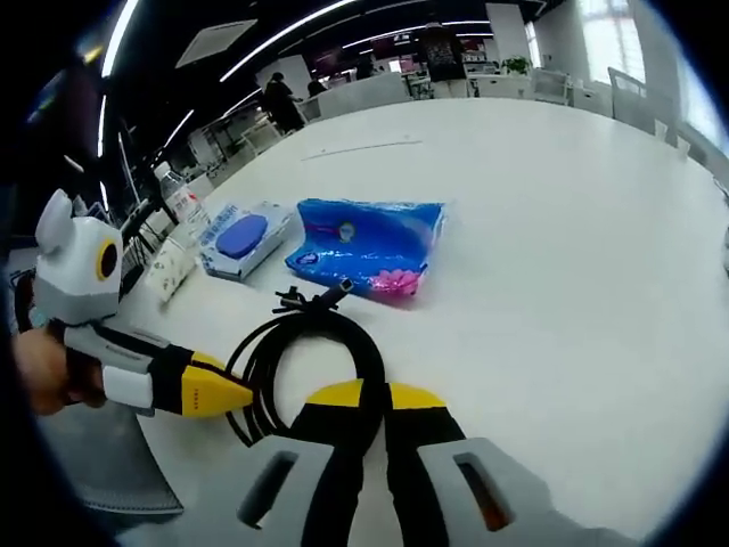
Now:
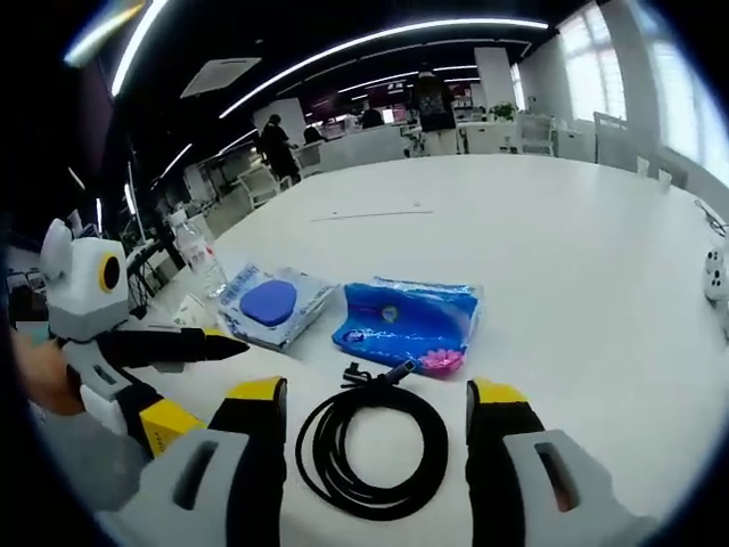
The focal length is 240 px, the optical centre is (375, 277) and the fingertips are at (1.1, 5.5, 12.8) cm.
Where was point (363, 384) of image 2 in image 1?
[297, 308]
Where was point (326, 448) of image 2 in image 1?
[253, 381]
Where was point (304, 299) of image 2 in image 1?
[271, 228]
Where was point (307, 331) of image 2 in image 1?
[269, 259]
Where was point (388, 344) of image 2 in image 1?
[342, 265]
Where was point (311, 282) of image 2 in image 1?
[281, 211]
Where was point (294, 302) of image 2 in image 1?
[263, 233]
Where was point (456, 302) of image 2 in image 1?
[416, 212]
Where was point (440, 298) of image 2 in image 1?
[399, 209]
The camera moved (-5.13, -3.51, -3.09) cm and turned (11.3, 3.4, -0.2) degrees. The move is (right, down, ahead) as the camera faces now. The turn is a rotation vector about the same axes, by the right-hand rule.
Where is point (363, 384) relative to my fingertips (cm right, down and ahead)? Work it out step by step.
Match in image 1: (297, 308)
Lens distortion: small
Without the rotation = (297, 308) rotated by (-11.3, -3.4, 0.2) degrees = (277, 359)
Shift in x = 277 - 363 = -86 px
Pixels from centre = 277 - 375 = -98 px
Depth = (focal length * move right - pixels from centre * move ahead) / shift = (240 * (-5.13) - (-98) * (-3.09)) / (-86) = (-1231.2 - 302.82) / (-86) = -1534.02 / (-86) = 17.8 cm
Right of the camera: about -0.9 cm
Down from the camera: about 8.6 cm
Offset = (right, down, depth) - fingertips = (-0.9, 8.6, 17.8) - (1.1, 5.5, 12.8) = (-2.0, 3.1, 5.0) cm
Between the fingers? no
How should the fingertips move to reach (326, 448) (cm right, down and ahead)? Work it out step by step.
Match in image 1: (253, 381)
Lens distortion: too large to triangulate
Estimated depth: about 14.2 cm
Right of the camera: about -3.7 cm
Down from the camera: about 12.7 cm
Offset = (right, down, depth) - fingertips = (-3.7, 12.7, 14.2) - (1.1, 5.5, 12.8) = (-4.8, 7.2, 1.4) cm
Between the fingers? no
